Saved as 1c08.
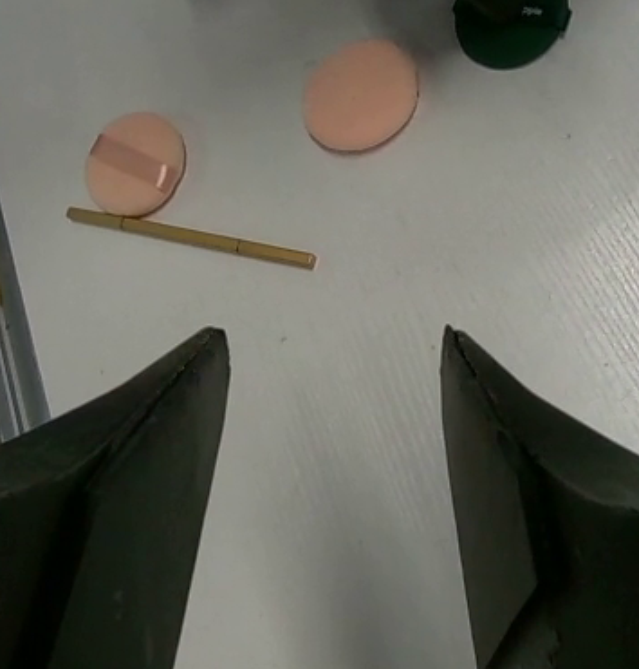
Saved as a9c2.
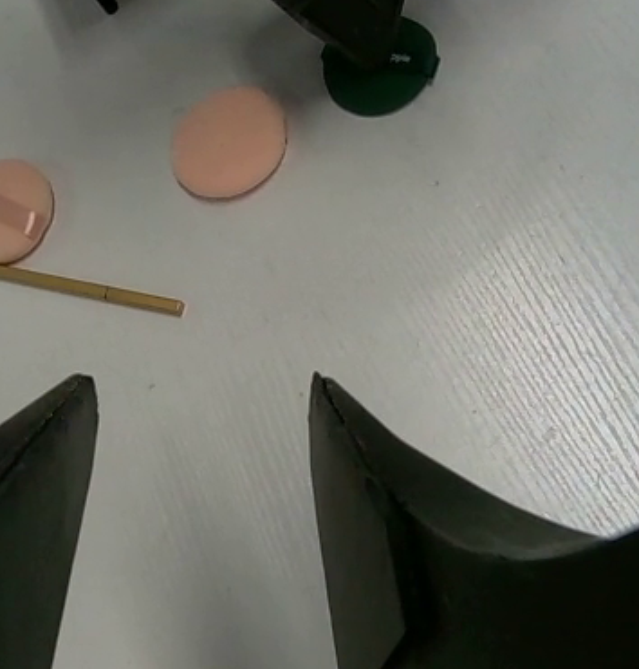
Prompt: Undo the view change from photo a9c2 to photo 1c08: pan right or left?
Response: right

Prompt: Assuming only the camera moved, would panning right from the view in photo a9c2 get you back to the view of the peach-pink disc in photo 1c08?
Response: no

